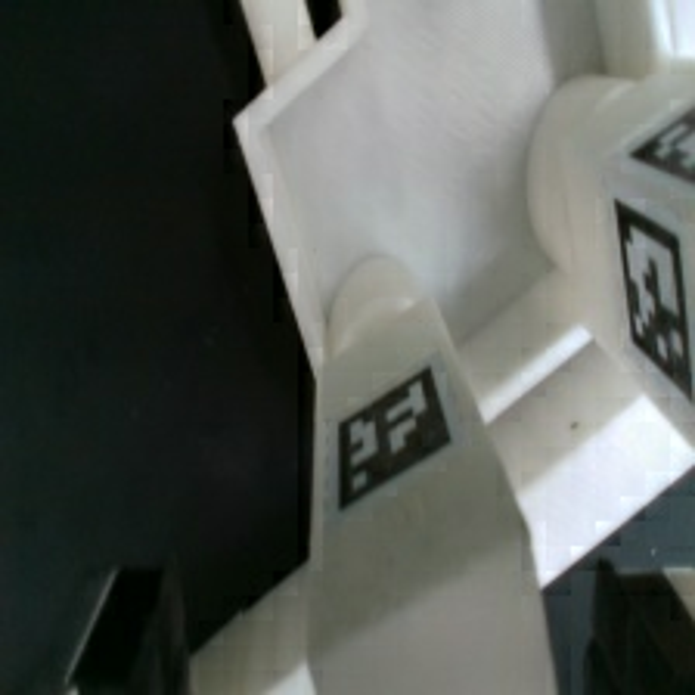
Input: What's the distance to the spot at pixel (653, 32) from the camera position?
(A) 26.4 cm
(B) 12.7 cm
Output: B
Input: What's the distance to the spot at pixel (643, 609) from the camera position?
(A) 11.0 cm
(B) 7.2 cm
Output: B
Input: What's the distance to the spot at pixel (308, 175) from the camera position?
(A) 14.7 cm
(B) 20.9 cm
Output: A
Input: What's the distance to the spot at pixel (491, 575) from the camera position?
(A) 3.0 cm
(B) 1.4 cm
(C) 6.3 cm
(D) 0.7 cm
Output: C
Input: What's the distance to the spot at pixel (355, 333) from the camera position?
(A) 12.8 cm
(B) 19.5 cm
Output: A
